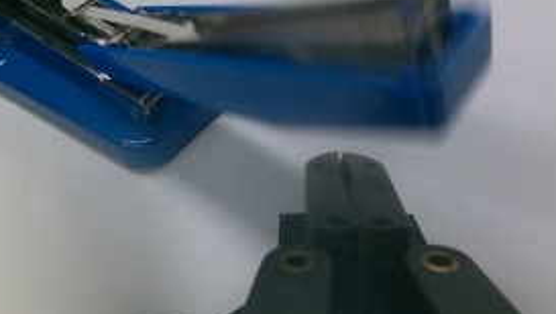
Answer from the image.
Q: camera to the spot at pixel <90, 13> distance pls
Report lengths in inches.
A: About 5.6 inches
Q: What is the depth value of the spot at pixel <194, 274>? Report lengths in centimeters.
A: About 12.1 centimeters
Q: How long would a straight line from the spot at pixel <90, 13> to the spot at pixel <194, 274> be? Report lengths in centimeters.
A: About 8.8 centimeters
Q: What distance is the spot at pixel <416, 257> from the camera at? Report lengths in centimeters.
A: About 6.8 centimeters
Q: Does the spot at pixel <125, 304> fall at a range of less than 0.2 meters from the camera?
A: Yes
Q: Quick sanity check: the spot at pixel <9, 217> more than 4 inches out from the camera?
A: Yes
